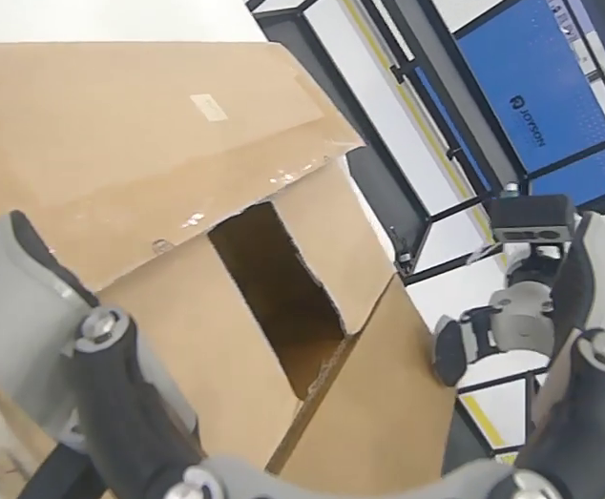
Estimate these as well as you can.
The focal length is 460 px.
At what distance from the camera does the point at (47, 343) appear? In feet, please. Format: JSON
Answer:
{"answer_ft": 0.3}
which is deeper the point at (568, 136) or the point at (466, 332)
Format: JSON
Answer:
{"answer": "point at (568, 136)"}
From the point at (363, 42), how far is the point at (379, 72)? In feet, please. Format: JSON
Answer:
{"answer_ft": 0.7}
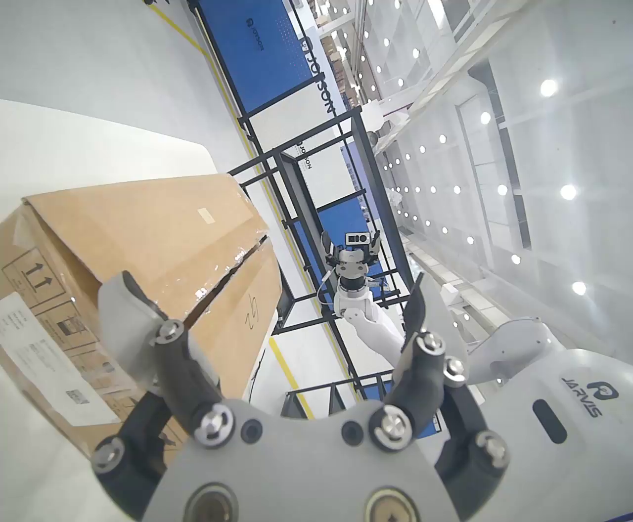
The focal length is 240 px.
At what distance from the camera does the point at (252, 91) appear? In feet, please. Format: JSON
Answer:
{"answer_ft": 9.2}
which is deeper the point at (252, 143) or the point at (174, 219)
Format: JSON
Answer:
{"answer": "point at (252, 143)"}
From the point at (480, 148), how far is the point at (252, 143)? In feet, please. Format: JSON
Answer:
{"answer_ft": 14.5}
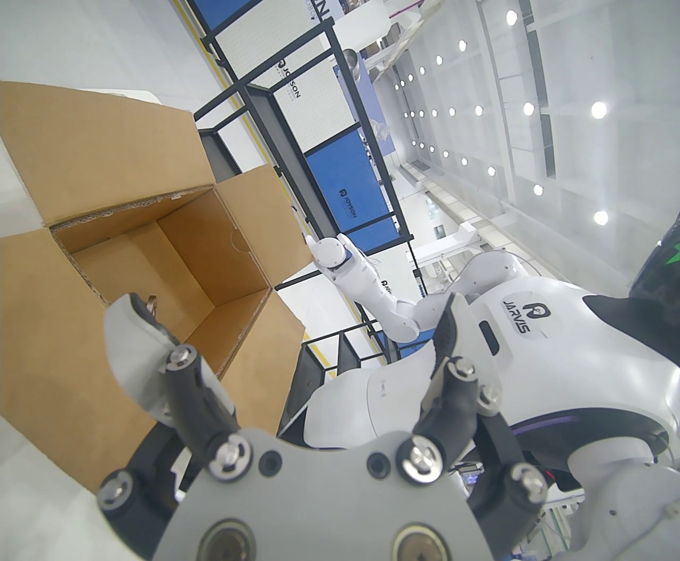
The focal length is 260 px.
At what distance from the camera does the point at (238, 325) appear? In feet, please. Format: JSON
Answer:
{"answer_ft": 1.4}
which is deeper the point at (251, 159) or the point at (561, 370)
Format: JSON
Answer:
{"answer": "point at (251, 159)"}
From the point at (251, 159), how far is the point at (238, 325)? In feet, please. Format: JSON
Answer:
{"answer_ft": 8.4}
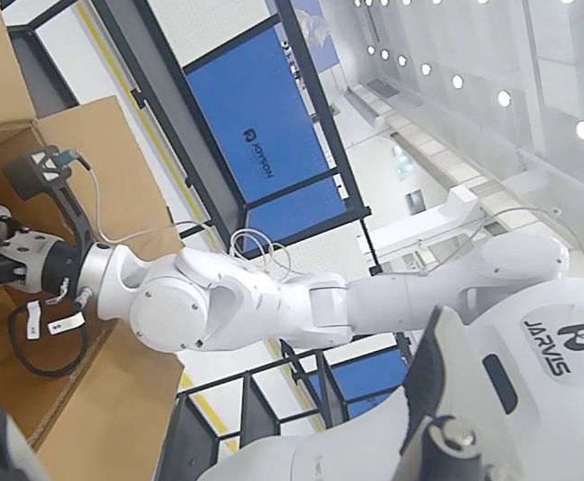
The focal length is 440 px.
At what distance from the camera does the point at (347, 423) appear? In feet, please. Format: JSON
Answer:
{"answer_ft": 1.9}
which is deeper the point at (432, 121) or the point at (94, 19)
Format: JSON
Answer:
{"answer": "point at (432, 121)"}
From the point at (196, 174), how far is the point at (396, 186)? In feet, please. Format: JSON
Answer:
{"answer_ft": 19.4}
